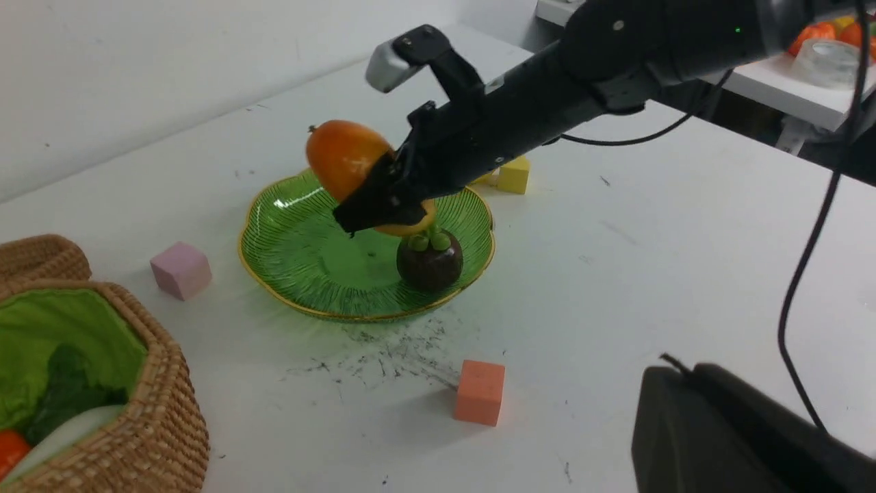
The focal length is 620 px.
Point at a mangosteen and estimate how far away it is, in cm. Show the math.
Position in the image: (430, 250)
Edges: (400, 274), (461, 246)
Span in the image = sqrt((461 - 400)**2 + (274 - 246)**2) = 67 px
Physical span ~ 6.1 cm
Depth = focal length * physical span / span in the image = 620 * 6.1 / 67 = 56.4 cm
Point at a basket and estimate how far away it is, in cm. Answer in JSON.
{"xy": [144, 454], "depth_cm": 35.9}
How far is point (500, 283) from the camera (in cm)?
61.7
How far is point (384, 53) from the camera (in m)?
0.430
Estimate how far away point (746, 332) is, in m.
0.579
